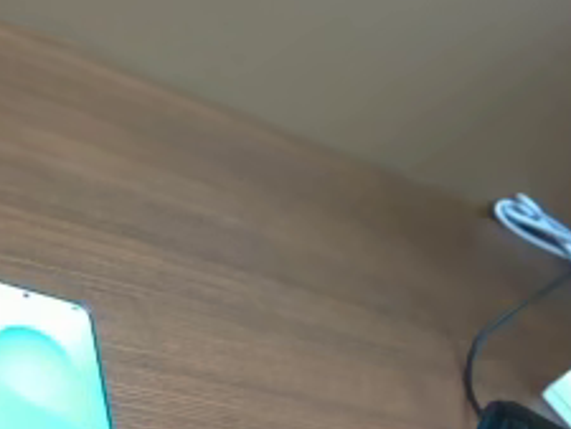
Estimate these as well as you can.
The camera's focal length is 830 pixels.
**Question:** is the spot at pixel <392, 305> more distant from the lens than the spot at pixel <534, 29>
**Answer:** no

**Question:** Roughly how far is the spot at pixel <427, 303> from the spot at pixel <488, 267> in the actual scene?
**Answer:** 173 millimetres

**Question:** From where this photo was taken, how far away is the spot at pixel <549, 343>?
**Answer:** 767 millimetres

